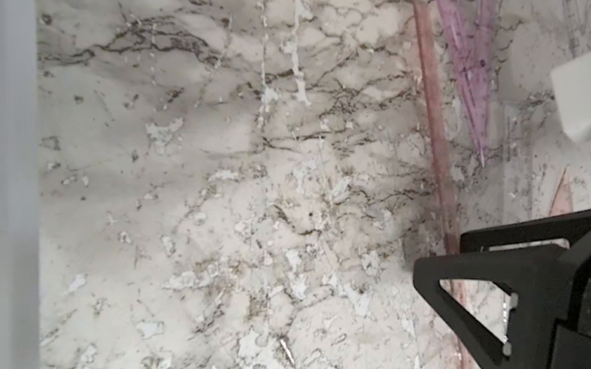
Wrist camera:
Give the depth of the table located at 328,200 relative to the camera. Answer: It's roughly 23.9 cm from the lens.
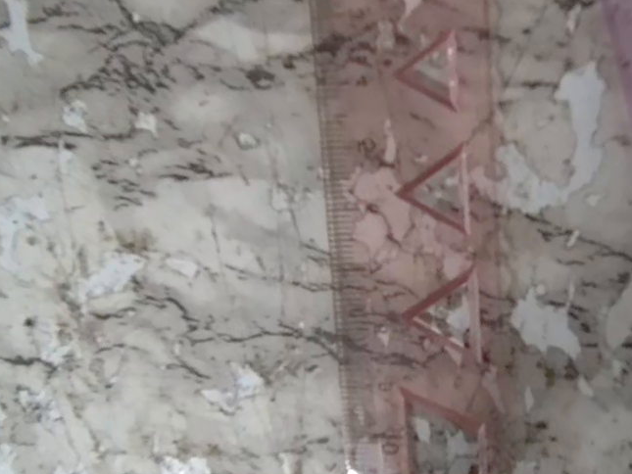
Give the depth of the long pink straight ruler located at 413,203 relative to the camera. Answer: It's roughly 11.4 cm from the lens.
